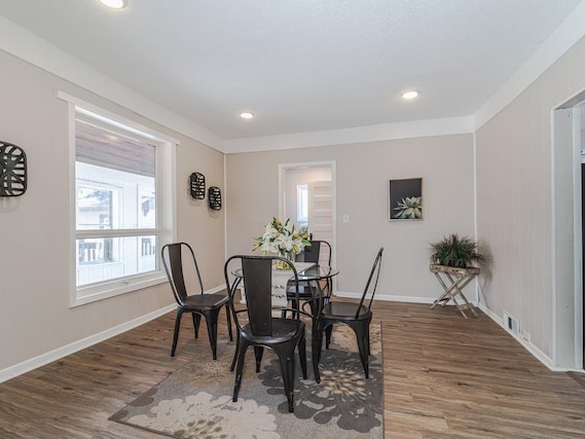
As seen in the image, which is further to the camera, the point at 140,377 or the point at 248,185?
the point at 248,185

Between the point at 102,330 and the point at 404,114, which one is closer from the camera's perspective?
the point at 102,330

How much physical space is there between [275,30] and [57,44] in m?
1.76

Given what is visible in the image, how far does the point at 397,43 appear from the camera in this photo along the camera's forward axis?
2.30m

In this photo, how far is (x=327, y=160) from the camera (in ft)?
14.8

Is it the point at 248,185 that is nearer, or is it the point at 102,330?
the point at 102,330

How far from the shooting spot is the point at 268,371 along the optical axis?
2.24m

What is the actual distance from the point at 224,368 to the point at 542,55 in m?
3.52

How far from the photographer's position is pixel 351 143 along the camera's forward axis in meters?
4.40

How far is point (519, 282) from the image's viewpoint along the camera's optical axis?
9.00ft

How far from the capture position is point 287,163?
4714 mm

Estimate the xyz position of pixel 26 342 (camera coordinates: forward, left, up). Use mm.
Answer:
(2191, 2001, -927)

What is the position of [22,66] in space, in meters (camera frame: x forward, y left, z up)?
(2.17, 2.01, 1.14)

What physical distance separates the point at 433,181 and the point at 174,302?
151 inches

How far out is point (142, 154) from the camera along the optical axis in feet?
11.4

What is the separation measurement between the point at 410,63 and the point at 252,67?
1398 millimetres

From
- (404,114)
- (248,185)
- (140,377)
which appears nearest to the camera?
(140,377)

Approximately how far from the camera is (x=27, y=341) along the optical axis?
220 cm

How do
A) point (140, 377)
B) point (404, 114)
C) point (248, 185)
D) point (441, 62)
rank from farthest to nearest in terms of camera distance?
point (248, 185) > point (404, 114) > point (441, 62) > point (140, 377)

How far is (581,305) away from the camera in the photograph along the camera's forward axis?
2.15 metres

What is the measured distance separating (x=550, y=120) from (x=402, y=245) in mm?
2270

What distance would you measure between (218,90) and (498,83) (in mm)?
2870

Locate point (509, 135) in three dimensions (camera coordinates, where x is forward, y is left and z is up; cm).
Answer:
(293, -214, 83)
